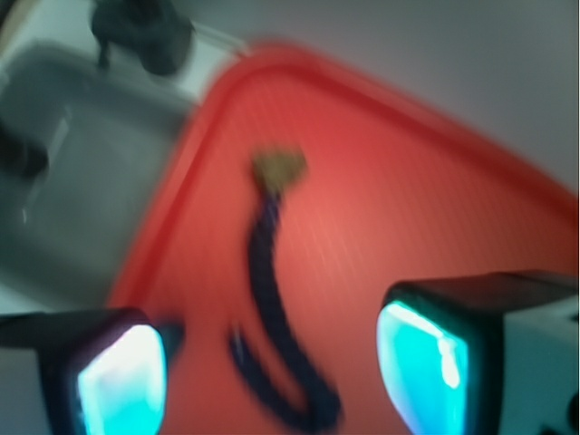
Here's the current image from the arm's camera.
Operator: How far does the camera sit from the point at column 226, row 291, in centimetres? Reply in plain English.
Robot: The point at column 226, row 291 is at a depth of 19.8 cm.
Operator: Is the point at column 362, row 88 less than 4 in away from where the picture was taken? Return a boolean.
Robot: false
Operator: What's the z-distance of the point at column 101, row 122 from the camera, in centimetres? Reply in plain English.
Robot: The range from the camera to the point at column 101, row 122 is 22.1 cm.
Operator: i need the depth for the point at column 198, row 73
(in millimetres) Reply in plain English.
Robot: The depth of the point at column 198, row 73 is 213 mm.
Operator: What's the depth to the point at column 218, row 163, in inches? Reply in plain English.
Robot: The z-distance from the camera to the point at column 218, row 163 is 8.1 in.
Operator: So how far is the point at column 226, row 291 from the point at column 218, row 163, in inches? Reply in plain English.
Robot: The direct distance between the point at column 226, row 291 and the point at column 218, row 163 works out to 3.4 in.
